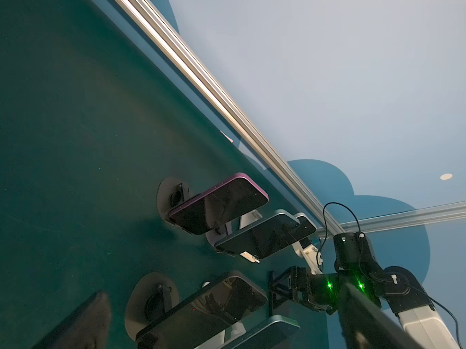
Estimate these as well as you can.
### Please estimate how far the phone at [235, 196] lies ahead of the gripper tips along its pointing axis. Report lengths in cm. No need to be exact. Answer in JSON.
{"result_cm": 20}

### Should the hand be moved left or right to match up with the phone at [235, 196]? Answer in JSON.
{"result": "right"}

